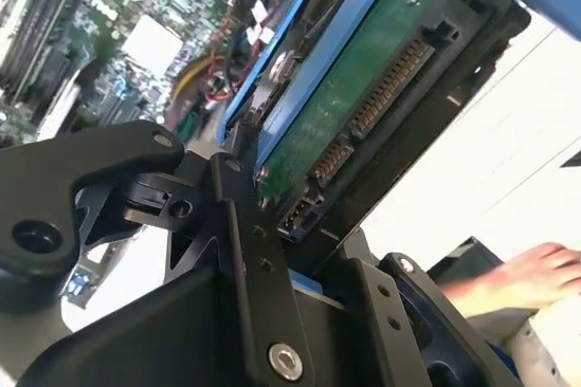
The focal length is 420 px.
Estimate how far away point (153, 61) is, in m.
0.425
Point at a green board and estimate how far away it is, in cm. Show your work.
Position in the image: (371, 49)
Edges: (269, 198), (404, 1)
Apparent size = sqrt((404 - 269)^2 + (198 - 1)^2) = 239 px
Physical size ≈ 6.1 cm
Depth = focal length * physical size / apparent size = 420 * 6.1 / 239 = 10.7 cm
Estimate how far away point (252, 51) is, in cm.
36.6
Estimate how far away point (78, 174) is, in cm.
8.3
